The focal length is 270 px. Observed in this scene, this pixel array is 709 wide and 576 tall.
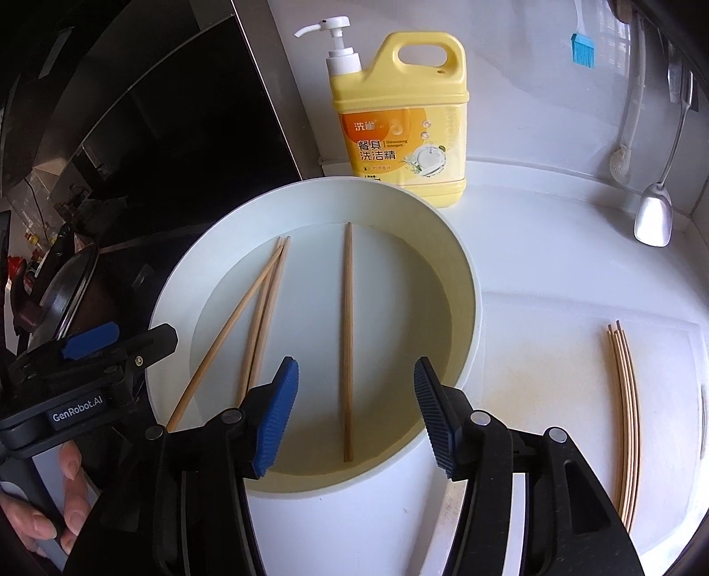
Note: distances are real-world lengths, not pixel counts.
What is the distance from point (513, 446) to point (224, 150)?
1.282 feet

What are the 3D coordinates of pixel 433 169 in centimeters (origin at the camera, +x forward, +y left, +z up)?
(26.7, -8.4, 14.7)

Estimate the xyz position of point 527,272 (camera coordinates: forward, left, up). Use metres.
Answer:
(0.249, -0.182, 0.032)

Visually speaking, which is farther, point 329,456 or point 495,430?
point 329,456

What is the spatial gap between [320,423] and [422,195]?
0.266 meters

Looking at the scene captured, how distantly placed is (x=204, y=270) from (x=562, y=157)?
498 mm

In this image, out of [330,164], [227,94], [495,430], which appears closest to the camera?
[495,430]

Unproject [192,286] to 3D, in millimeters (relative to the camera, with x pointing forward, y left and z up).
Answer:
(263, 182, 18)

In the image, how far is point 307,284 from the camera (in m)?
0.266

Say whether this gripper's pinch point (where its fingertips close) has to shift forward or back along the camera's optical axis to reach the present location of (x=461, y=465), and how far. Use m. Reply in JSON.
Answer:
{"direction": "back", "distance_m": 0.071}

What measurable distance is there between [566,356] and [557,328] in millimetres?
28

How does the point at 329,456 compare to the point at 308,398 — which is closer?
the point at 329,456

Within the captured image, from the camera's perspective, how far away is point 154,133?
0.831 feet

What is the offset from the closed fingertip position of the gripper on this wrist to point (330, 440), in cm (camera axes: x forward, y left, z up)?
(5.5, 2.0, -6.6)

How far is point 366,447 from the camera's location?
177 millimetres

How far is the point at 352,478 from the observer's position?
0.391 feet

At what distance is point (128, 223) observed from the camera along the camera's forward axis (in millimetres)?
433

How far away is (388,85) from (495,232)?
7.98 inches

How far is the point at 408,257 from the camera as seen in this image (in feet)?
0.851

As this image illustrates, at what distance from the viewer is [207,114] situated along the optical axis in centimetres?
23.5

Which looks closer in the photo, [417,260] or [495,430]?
[495,430]

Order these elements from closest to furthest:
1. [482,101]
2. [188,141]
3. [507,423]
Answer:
[507,423] < [482,101] < [188,141]

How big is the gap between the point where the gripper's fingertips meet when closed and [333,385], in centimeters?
8.6

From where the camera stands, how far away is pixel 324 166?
14.63 inches

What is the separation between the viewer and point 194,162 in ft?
0.986

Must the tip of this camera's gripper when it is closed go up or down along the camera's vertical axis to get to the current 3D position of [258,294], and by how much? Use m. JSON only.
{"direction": "up", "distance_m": 0.045}

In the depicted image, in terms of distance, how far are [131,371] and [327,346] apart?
156 millimetres
